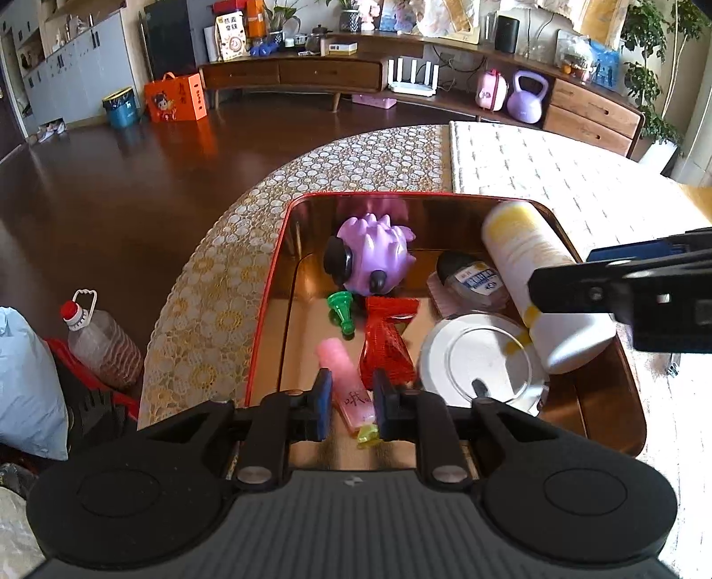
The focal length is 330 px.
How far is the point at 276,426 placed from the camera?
80 mm

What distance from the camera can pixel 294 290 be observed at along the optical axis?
225mm

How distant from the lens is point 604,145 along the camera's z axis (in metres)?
1.169

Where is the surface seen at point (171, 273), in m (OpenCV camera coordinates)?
(-0.567, -0.074, 0.934)

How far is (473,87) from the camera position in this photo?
149.8 centimetres

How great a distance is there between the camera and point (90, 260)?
3.252 feet

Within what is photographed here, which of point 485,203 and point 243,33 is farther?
point 243,33

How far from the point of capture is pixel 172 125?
67.55 inches

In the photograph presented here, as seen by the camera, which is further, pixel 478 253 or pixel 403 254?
pixel 478 253

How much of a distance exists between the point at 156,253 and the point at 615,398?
120.2 cm

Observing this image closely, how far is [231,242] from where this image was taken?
0.897 feet

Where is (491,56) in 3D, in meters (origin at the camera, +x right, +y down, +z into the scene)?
(0.660, -1.138, 1.173)

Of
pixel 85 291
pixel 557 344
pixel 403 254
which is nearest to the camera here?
pixel 557 344

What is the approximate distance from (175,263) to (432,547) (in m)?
1.093

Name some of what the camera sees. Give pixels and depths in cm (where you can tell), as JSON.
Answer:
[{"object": "red tin", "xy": [267, 312], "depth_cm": 15.8}, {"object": "pink tube", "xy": [347, 383]}, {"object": "red net bag", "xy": [387, 343]}, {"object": "silver lid", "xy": [476, 356], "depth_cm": 16.4}, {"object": "purple toy", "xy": [372, 254], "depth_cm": 19.0}]

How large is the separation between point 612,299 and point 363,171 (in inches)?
11.98

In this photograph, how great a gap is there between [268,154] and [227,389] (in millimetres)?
1403

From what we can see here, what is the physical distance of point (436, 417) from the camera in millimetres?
83
